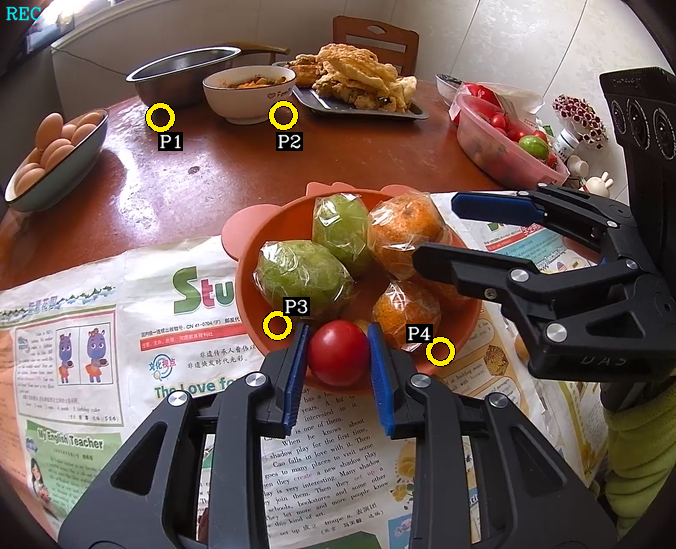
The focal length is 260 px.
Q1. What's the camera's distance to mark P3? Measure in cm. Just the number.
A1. 13.0

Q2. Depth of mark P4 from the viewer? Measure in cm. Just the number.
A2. 13.3

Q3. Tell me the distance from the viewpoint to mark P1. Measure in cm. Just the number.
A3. 25.9

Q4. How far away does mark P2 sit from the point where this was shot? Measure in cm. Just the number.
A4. 28.7

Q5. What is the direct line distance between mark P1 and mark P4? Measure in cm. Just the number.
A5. 42.6

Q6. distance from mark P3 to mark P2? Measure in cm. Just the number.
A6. 27.8

